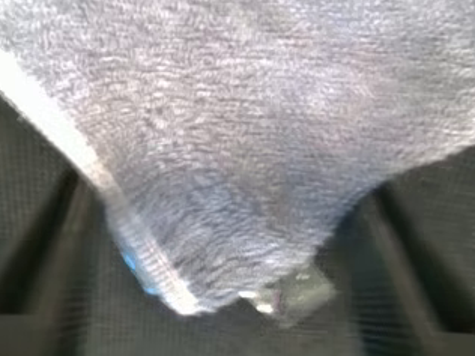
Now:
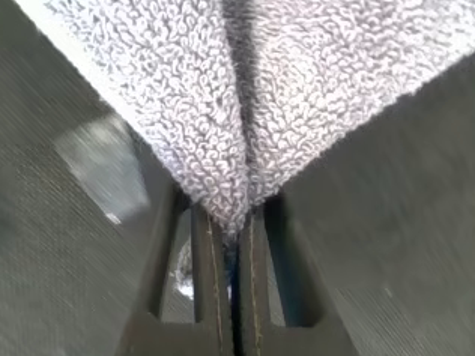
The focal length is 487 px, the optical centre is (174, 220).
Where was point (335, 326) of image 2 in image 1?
on the gripper
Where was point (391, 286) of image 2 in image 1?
out of view
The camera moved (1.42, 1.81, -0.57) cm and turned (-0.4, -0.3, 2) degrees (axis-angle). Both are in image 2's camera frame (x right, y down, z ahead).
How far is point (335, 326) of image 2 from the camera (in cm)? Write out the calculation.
Match in image 1: it moves with the camera, so can't triangulate
Depth by eye ≈ 8.4 cm
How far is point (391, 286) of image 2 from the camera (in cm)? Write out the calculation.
Match in image 1: out of view, so can't triangulate
Depth by eye ≈ 15.3 cm
